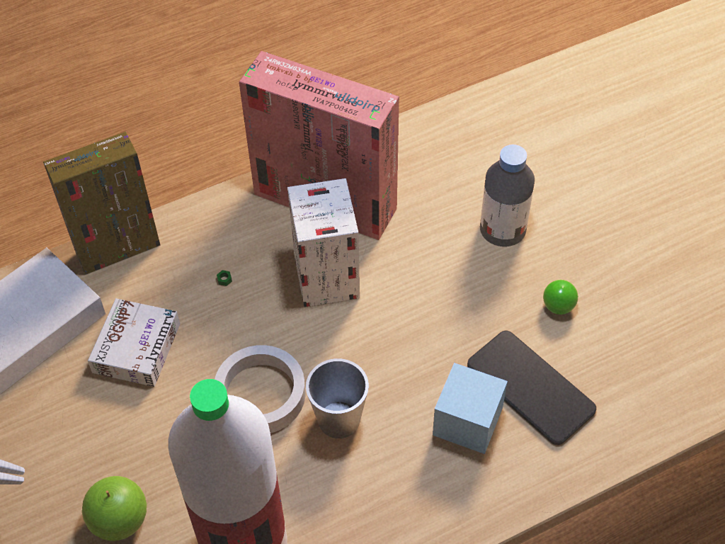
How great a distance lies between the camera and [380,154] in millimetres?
1301

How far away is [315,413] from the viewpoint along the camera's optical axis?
1241 mm

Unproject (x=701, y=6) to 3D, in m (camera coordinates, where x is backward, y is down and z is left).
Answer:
(-1.654, -0.372, -0.476)

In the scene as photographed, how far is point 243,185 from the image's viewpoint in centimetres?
147.8

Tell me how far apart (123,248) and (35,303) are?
12.4 centimetres

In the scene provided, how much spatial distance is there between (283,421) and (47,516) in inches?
10.38

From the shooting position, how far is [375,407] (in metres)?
1.296

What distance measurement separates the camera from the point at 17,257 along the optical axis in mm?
2371

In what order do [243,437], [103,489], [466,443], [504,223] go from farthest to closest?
[504,223] → [466,443] → [103,489] → [243,437]

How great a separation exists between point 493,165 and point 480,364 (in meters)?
0.230

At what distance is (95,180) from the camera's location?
1289 mm

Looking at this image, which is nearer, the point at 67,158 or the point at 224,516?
the point at 224,516

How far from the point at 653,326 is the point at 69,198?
0.673 m

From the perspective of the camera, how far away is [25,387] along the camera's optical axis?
131.5 centimetres

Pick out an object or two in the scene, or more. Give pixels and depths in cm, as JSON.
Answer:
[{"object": "box", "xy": [321, 137], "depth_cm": 131.7}, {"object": "nut", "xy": [224, 274], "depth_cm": 139.5}]

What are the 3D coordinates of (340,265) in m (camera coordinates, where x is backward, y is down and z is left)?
(-1.317, -0.007, 0.025)

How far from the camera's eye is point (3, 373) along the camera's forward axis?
50.84 inches

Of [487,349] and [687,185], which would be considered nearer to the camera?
[487,349]
